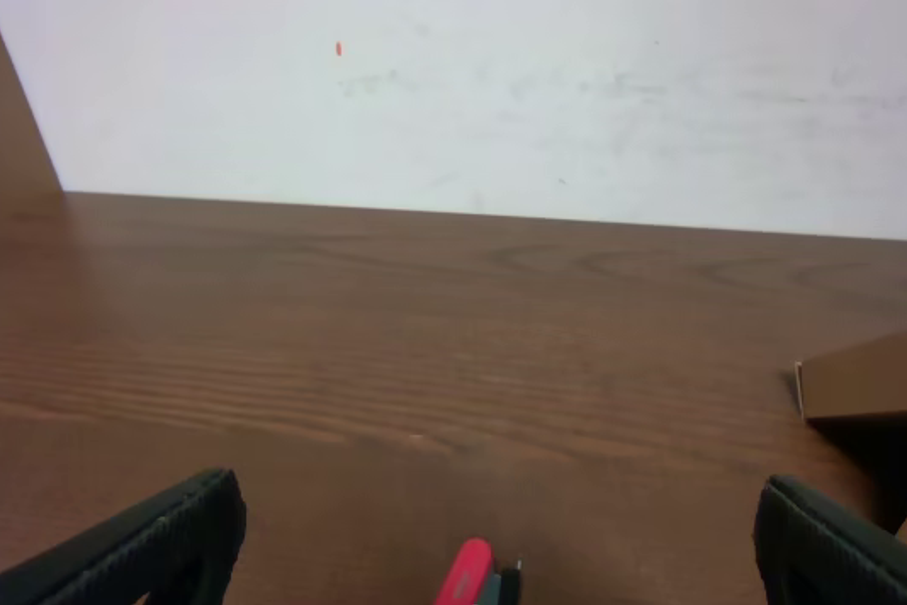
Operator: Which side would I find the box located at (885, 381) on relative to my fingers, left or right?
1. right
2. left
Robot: 1.
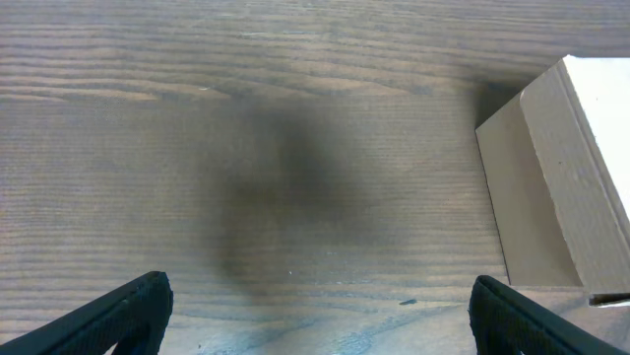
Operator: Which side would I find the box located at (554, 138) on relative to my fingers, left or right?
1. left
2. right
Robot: 2.
